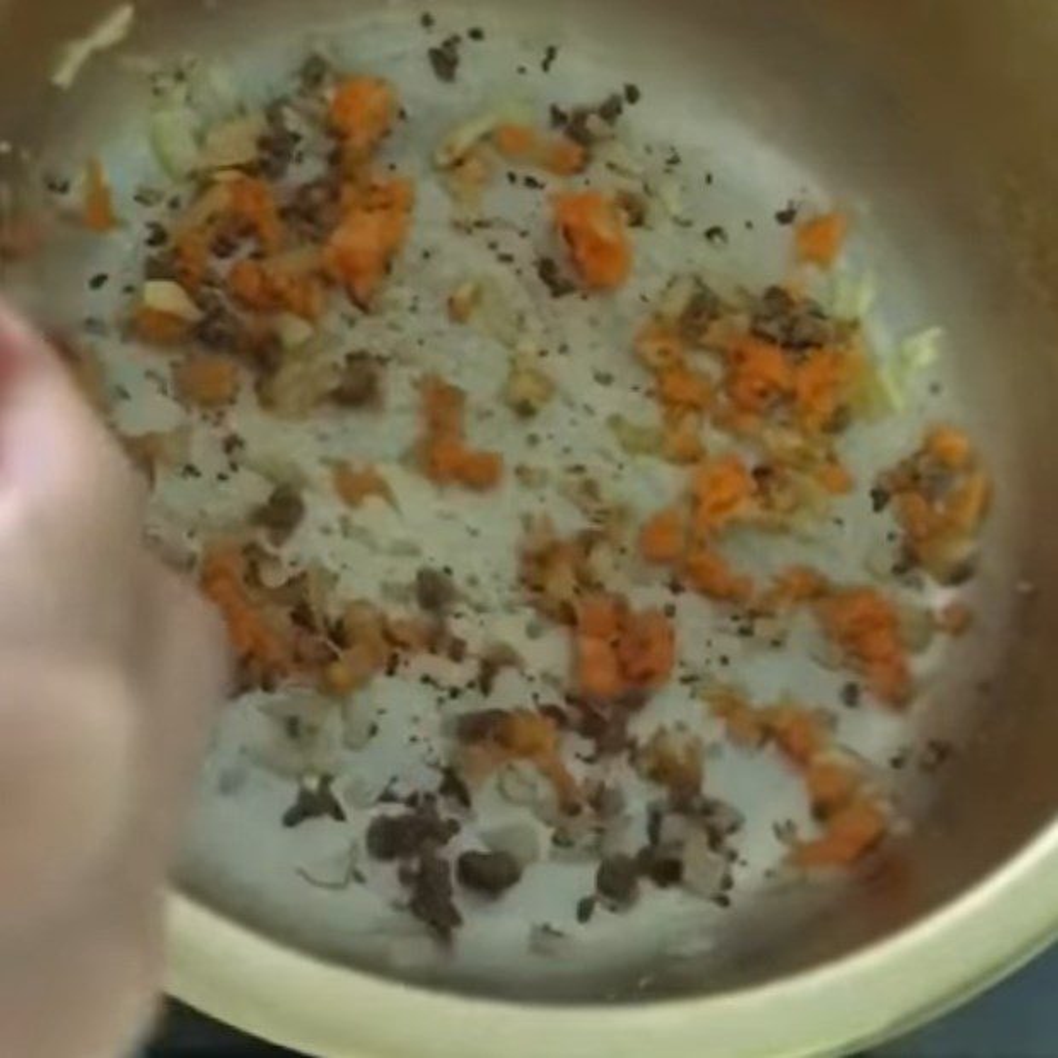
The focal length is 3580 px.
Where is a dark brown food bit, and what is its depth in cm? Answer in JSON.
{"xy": [408, 833], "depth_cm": 63.4}
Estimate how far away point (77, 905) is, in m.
0.419
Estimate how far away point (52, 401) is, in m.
0.425
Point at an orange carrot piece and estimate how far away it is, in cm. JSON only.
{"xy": [371, 238], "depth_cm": 66.8}
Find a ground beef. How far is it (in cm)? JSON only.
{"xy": [488, 871], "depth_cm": 63.2}
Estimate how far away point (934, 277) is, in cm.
69.5
